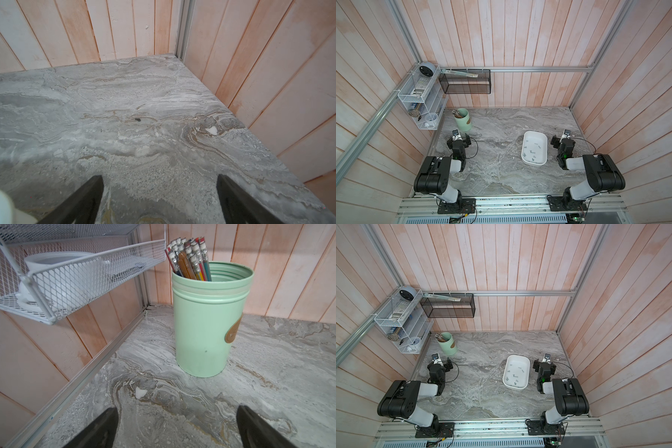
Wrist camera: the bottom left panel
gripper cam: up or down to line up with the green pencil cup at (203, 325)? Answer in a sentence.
In the camera picture, the vertical way to aim at the green pencil cup at (203, 325) is up.

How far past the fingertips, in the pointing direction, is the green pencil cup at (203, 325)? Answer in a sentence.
The approach-axis offset between the TCP and the green pencil cup at (203, 325) is 94 millimeters.

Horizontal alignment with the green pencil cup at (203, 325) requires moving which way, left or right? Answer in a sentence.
Compared with the jaws, the green pencil cup at (203, 325) is off to the right.

